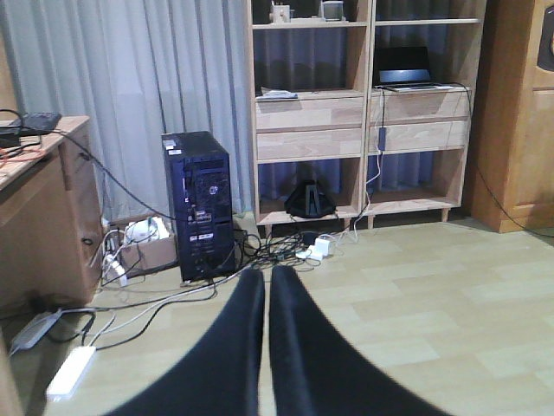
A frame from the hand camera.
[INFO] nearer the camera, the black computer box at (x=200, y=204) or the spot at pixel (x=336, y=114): The black computer box at (x=200, y=204)
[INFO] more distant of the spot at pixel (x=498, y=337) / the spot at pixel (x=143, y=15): The spot at pixel (x=143, y=15)
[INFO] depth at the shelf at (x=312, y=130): 217 centimetres
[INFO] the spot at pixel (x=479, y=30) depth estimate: 217 centimetres
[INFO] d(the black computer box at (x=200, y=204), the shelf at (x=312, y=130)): 70 centimetres
